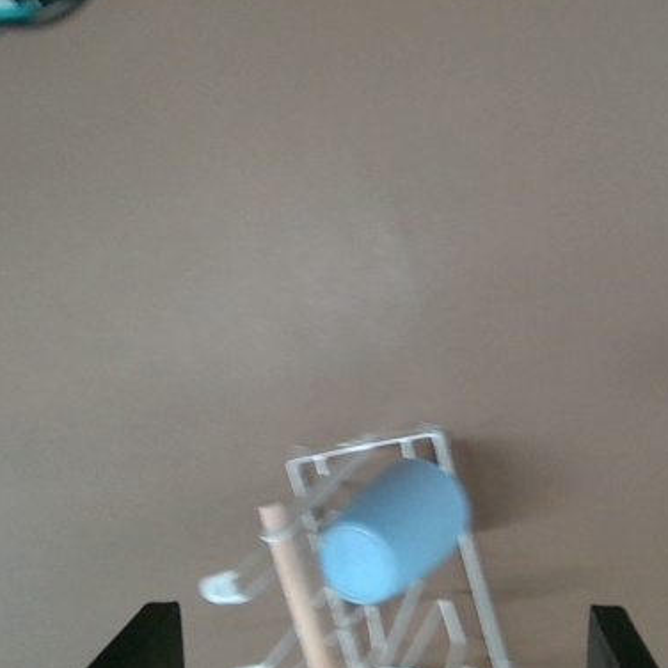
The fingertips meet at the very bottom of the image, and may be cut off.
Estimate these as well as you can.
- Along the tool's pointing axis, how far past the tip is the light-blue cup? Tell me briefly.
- 246 millimeters forward.
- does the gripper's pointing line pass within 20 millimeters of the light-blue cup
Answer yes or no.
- No.
